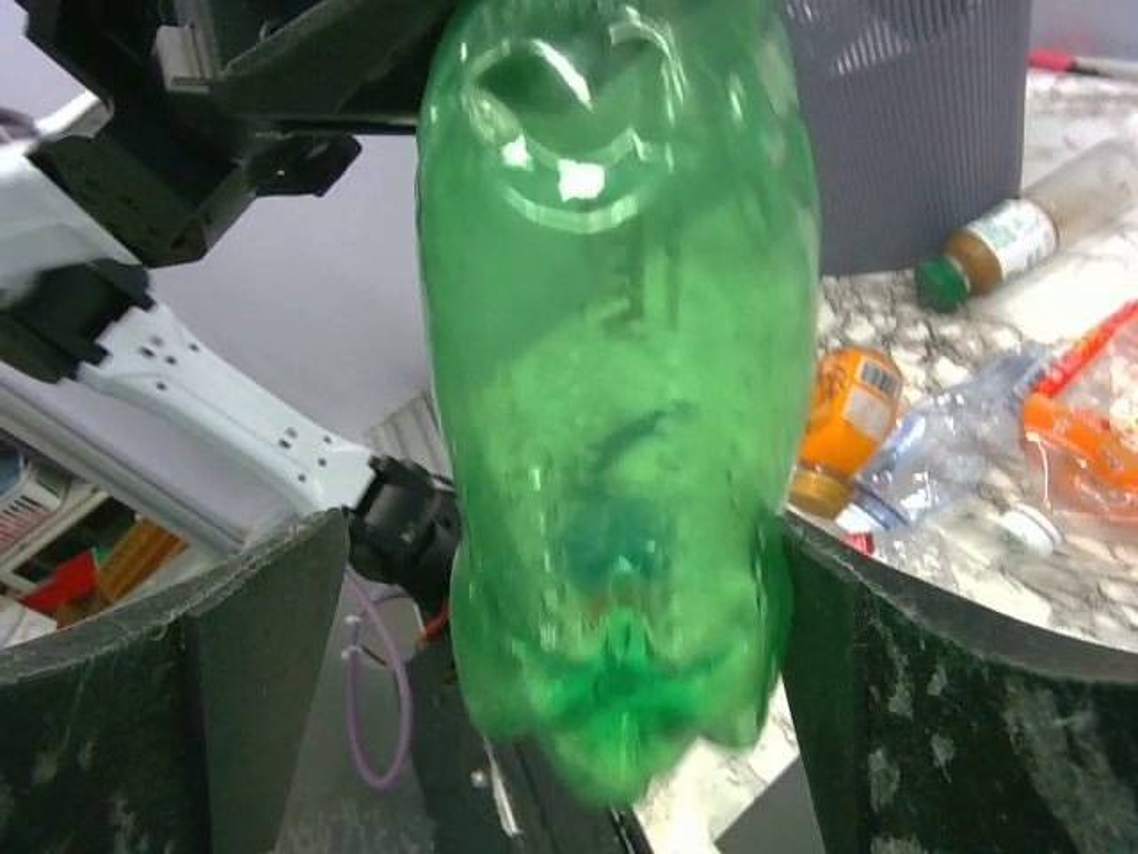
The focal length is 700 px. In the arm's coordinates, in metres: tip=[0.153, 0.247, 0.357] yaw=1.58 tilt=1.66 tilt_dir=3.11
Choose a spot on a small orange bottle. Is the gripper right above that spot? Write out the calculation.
Small orange bottle: at (859, 386)
Going straight down, the gripper lands: below the picture
Offset right in the picture ≈ 0.095 m
Offset up in the picture ≈ 0.272 m
Picture right, in the arm's axes = (cos(yaw), sin(yaw)) = (cos(1.58), sin(1.58)) = (-0.009, 1.000)
Picture up, in the arm's axes = (-sin(yaw), cos(yaw)) = (-1.000, -0.009)
Move = offset right · picture right + offset up · picture up = 0.095 · (-0.009, 1.000) + 0.272 · (-1.000, -0.009) = (-0.273, 0.093) m
New position = tip + move = (0.153, 0.247) + (-0.273, 0.093) = (-0.120, 0.340) m
Length of the move = √((-0.273)² + 0.093²) = 0.288 m
Lined up (within 0.02 m)? 0.288 ≥ 0.02, so no
